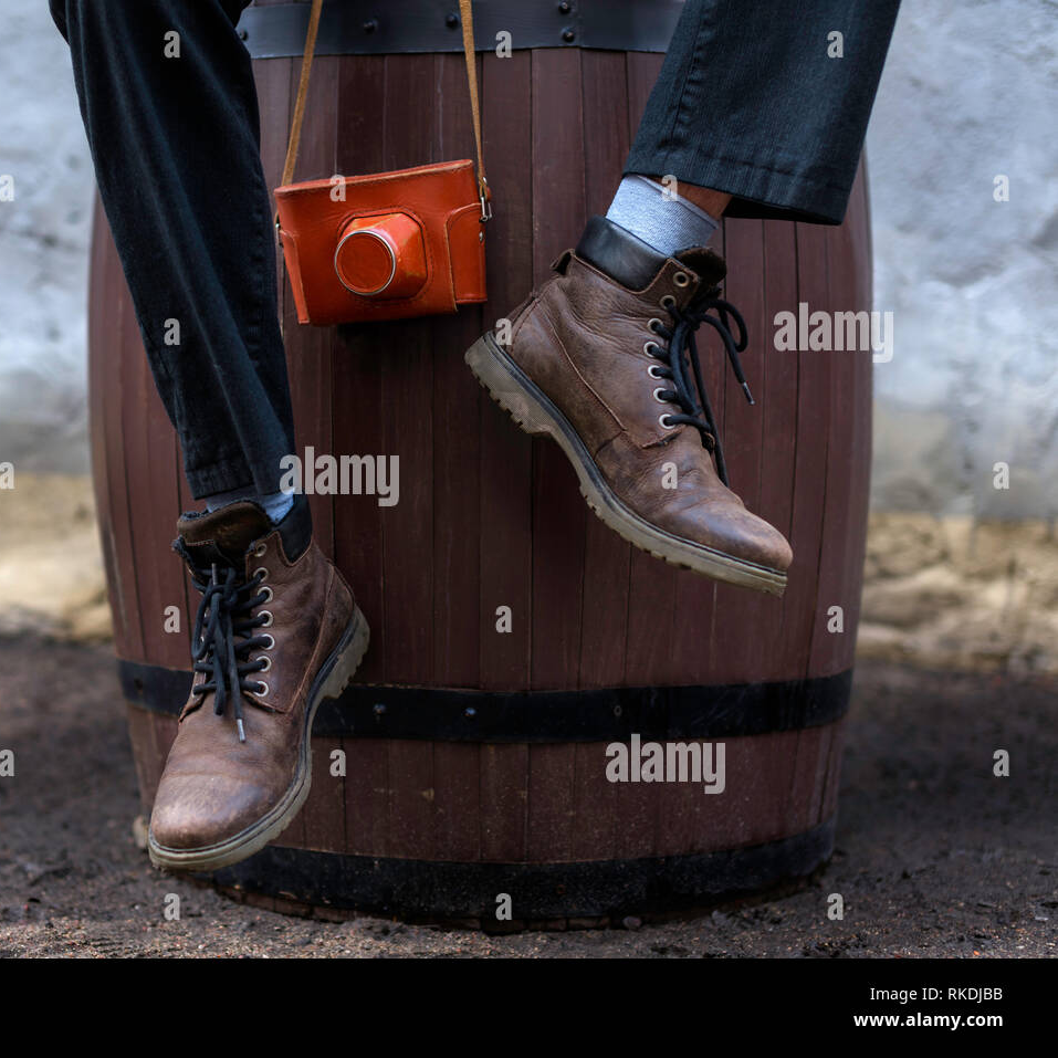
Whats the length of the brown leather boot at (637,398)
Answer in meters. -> 0.277 meters.
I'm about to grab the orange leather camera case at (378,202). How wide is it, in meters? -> 0.158 meters.
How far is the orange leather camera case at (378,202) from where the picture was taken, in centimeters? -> 160.1 centimeters.
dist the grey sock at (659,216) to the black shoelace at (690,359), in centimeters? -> 13.0 centimeters.
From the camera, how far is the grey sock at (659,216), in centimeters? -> 150.7 centimeters.
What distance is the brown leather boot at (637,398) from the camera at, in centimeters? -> 151.0 centimeters.
